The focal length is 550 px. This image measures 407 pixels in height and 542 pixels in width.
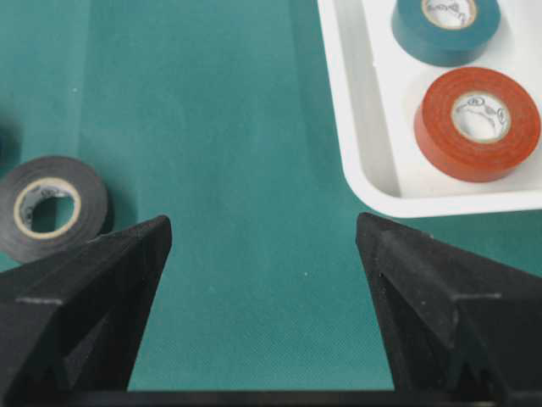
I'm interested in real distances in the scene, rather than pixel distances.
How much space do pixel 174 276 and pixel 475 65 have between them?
0.246 m

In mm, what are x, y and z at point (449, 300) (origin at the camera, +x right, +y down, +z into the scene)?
(30, 15, 91)

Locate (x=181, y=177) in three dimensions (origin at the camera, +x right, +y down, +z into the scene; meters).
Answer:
(-0.053, -0.021, 0.339)

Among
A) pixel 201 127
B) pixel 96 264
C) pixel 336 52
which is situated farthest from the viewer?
pixel 201 127

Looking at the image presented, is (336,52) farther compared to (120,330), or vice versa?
(336,52)

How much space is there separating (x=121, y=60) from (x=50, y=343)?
0.317m

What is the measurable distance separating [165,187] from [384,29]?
18.9 centimetres

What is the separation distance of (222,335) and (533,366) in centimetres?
23.8

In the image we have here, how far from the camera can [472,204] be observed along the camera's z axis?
11.52 inches

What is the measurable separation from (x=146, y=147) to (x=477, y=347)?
0.959 ft

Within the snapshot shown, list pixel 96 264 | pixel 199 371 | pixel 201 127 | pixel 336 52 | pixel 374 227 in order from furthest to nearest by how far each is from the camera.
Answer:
pixel 201 127
pixel 336 52
pixel 199 371
pixel 374 227
pixel 96 264

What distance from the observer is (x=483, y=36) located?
362 mm

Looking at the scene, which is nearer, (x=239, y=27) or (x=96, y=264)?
(x=96, y=264)

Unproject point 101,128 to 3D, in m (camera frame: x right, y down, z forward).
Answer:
(-0.106, -0.053, 0.351)

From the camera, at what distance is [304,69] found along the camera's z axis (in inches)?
14.66

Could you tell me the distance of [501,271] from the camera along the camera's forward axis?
0.101 metres

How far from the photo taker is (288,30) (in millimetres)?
384

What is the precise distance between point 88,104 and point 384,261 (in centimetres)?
28.3

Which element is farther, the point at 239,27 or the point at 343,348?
the point at 239,27

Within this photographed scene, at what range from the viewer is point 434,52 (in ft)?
1.195

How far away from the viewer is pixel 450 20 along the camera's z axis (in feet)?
1.255

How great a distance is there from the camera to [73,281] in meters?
0.099

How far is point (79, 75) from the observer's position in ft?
1.201
